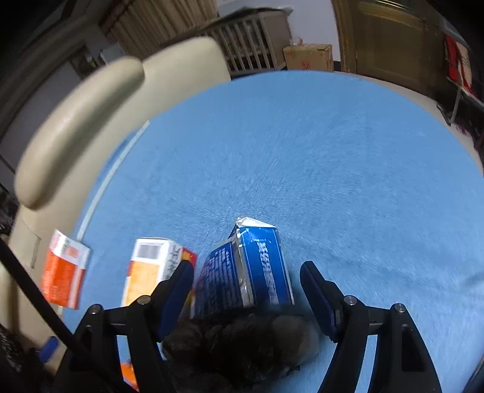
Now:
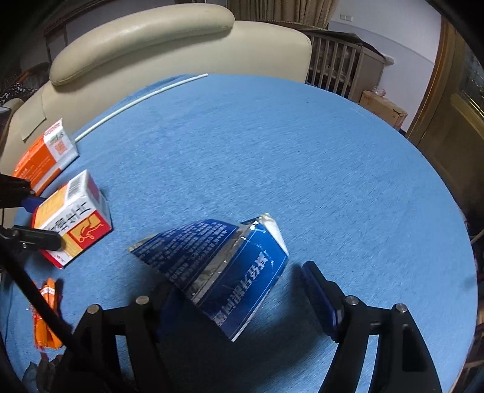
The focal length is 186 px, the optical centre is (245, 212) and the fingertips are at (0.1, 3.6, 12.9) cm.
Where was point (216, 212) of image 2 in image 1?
[229, 225]
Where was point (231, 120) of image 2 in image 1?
[195, 150]
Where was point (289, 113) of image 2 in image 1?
[234, 116]
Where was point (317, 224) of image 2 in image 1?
[303, 190]
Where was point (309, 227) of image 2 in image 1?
[299, 196]
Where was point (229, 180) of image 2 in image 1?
[224, 197]
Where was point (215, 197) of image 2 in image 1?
[222, 215]
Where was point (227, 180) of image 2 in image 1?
[222, 198]
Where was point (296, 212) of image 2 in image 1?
[284, 191]
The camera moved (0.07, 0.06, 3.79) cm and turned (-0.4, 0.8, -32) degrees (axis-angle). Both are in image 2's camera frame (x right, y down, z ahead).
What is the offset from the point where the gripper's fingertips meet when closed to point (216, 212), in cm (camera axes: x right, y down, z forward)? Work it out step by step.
Match in image 1: (229, 225)
Lens distortion: small
With the camera's turn undone = (229, 225) rotated by (0.4, -0.8, 32) degrees = (222, 213)
Parallax in x = 222 - 216 = 6 px, too small to triangulate
Depth ≈ 14.3 cm
Right of the camera = (x - centre x) × depth / focal length = (216 - 245) × 14.3 / 186 = -2.2 cm
Down from the camera = (y - centre y) × depth / focal length = (212 - 212) × 14.3 / 186 = 0.0 cm
Offset = (right, down, depth) - fingertips = (-2.2, 0.0, 14.3) - (0.1, 3.6, 12.9) = (-2.3, -3.6, 1.4) cm
If I closed now, would that point be between the fingertips? no
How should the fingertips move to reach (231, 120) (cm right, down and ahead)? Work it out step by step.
Match in image 1: (195, 150)
Lens distortion: too large to triangulate
Depth ≈ 22.6 cm
Right of the camera ≈ -1.8 cm
Down from the camera ≈ -12.3 cm
Offset = (right, down, depth) - fingertips = (-1.8, -12.3, 22.6) - (0.1, 3.6, 12.9) = (-1.9, -15.9, 9.7) cm
If I closed now, would that point be between the fingertips? no
